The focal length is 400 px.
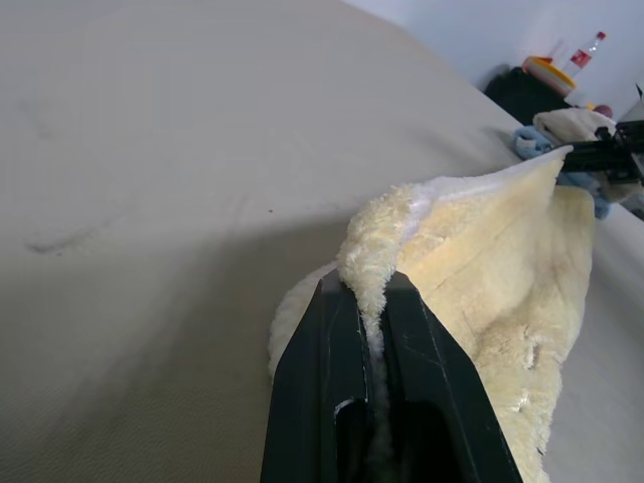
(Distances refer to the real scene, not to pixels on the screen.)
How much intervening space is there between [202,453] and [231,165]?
12.4 cm

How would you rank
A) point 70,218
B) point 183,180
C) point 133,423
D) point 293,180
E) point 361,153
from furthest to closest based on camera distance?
1. point 361,153
2. point 293,180
3. point 183,180
4. point 70,218
5. point 133,423

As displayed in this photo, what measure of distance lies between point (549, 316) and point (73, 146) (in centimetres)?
19.7

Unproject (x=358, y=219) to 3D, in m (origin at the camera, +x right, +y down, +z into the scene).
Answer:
(0.009, -0.006, 0.099)

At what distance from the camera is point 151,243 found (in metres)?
0.13

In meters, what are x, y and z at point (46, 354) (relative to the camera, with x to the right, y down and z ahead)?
(-0.064, 0.026, 0.091)

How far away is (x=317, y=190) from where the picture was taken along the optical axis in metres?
0.20

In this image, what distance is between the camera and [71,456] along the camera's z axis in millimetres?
81

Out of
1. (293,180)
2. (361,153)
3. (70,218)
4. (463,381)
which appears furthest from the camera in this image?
(361,153)

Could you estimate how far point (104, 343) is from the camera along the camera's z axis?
99 mm

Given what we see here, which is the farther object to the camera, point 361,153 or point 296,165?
point 361,153

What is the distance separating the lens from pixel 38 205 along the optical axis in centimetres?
11.8

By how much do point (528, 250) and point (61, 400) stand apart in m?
0.20

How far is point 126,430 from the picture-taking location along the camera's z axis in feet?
0.29

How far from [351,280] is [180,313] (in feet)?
0.20

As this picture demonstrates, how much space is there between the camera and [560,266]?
209 mm

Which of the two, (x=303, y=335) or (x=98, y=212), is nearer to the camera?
(x=303, y=335)

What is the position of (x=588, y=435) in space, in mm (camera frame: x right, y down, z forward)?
(113, 82, 168)

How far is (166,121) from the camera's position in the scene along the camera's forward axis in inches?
7.16

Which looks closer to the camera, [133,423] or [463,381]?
[463,381]

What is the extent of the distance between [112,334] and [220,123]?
0.13m

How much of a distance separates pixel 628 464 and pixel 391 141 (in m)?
0.24

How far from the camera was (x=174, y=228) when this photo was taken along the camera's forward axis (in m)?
0.14
